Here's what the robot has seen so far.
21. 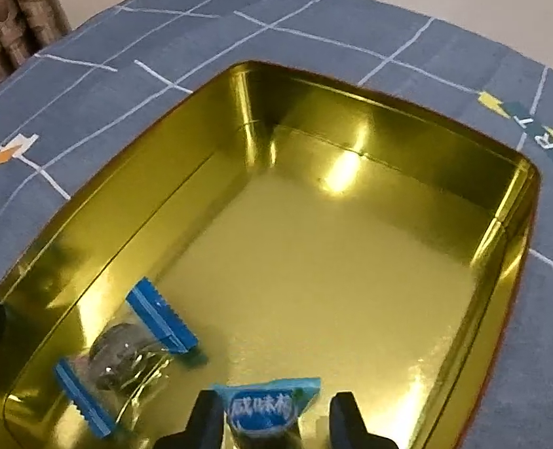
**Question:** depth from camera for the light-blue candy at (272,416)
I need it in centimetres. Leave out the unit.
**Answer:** 12

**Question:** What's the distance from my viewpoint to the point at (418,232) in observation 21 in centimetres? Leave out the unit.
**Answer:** 20

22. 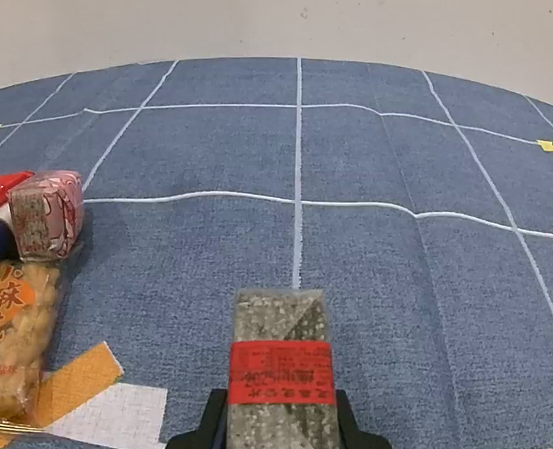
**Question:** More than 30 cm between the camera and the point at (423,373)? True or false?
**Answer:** false

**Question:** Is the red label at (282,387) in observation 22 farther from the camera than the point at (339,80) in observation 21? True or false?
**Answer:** false

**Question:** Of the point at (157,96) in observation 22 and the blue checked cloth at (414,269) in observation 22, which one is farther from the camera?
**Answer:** point at (157,96) in observation 22

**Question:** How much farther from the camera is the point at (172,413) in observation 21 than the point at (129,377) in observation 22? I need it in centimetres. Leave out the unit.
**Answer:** 2

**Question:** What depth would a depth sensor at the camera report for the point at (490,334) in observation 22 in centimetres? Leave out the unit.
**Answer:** 14

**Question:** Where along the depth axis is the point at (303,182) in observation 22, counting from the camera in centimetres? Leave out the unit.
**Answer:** 22

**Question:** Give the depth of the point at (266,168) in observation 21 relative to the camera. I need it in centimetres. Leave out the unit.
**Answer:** 23

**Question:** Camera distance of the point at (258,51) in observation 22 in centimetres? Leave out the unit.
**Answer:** 39

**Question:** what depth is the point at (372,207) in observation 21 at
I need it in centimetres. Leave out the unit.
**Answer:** 21

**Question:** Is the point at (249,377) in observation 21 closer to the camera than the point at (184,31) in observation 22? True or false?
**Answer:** true

